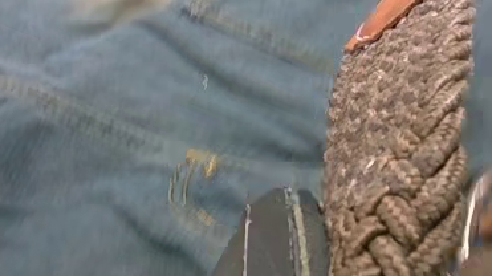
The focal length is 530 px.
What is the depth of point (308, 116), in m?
0.259
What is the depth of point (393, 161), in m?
0.068
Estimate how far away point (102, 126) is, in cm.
26.9
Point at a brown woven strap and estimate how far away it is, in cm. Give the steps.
Location: (395, 157)
Opposite edges: (327, 220), (460, 230)
Size in the image = √((460 - 327)² + (230 - 220)²) = 133 px
Physical size ≈ 1.7 cm
Depth = focal length · physical size / size in the image = 530 · 1.7 / 133 = 6.8 cm
